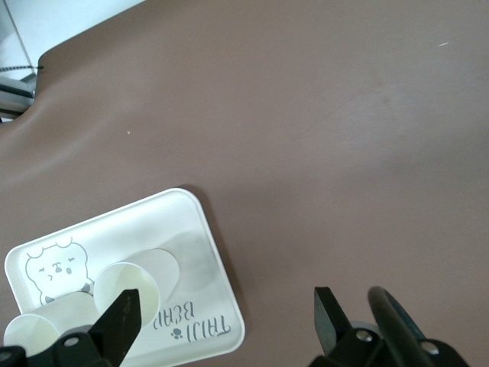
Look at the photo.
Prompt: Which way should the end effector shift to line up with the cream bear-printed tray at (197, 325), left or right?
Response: Left.

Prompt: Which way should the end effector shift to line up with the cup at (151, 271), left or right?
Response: Left.

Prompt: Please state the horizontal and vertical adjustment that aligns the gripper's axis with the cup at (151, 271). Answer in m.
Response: 0.089 meters to the left, 0.051 meters down.

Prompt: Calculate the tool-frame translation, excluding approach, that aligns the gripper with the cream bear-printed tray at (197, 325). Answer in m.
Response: 0.052 meters to the left, 0.151 meters down.

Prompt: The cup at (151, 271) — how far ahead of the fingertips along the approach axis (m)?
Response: About 0.148 meters.

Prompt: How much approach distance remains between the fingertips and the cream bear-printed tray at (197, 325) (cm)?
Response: About 20.9 centimeters.

